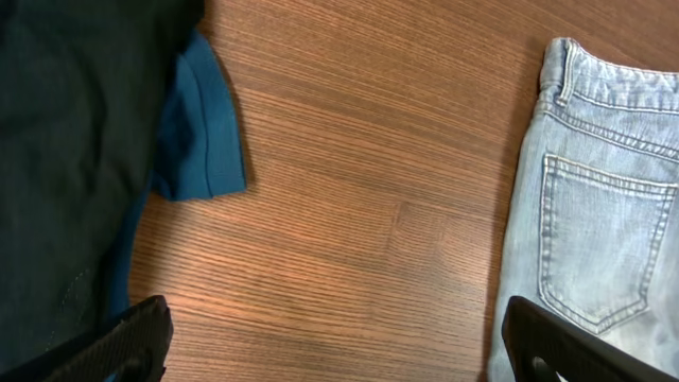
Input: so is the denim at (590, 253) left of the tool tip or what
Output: No
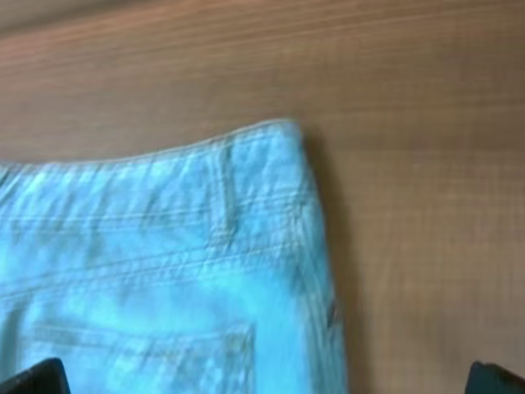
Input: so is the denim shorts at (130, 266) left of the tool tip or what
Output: Yes
